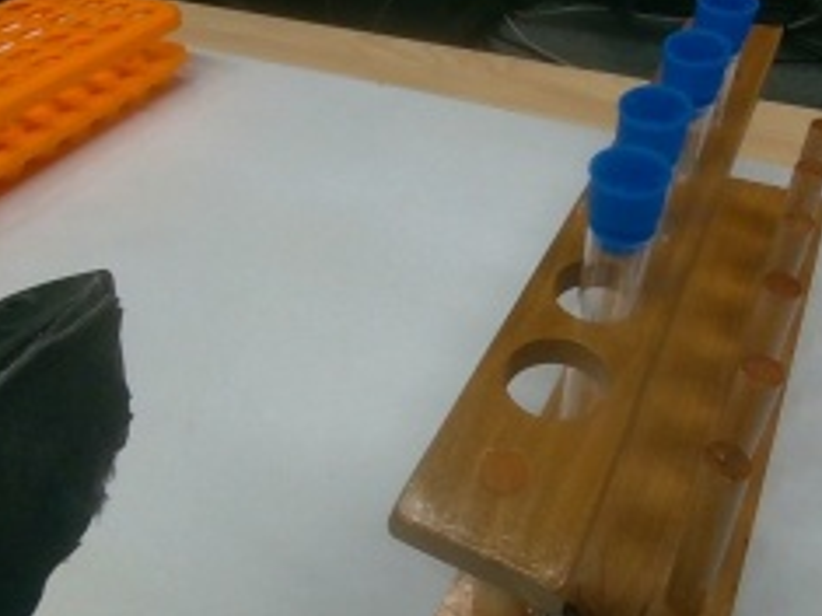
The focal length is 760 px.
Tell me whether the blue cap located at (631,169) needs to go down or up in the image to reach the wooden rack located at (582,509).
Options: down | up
down
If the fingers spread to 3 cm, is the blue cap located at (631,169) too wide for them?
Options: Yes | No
No
